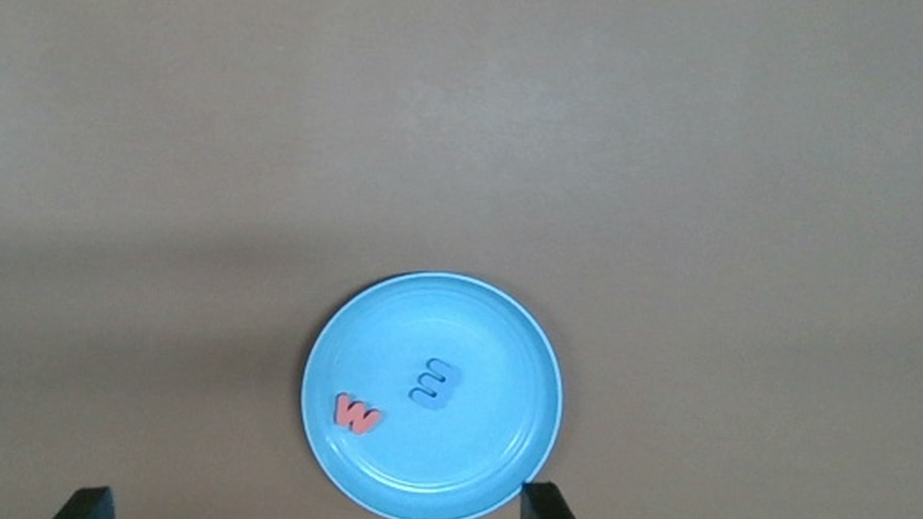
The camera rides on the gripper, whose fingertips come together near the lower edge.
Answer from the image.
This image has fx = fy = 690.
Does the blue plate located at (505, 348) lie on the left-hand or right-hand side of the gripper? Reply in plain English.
Confirmed: right.
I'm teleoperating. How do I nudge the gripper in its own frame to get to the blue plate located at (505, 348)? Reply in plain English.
Shift 12.2 cm to the right, 6.4 cm down and 36.3 cm forward.
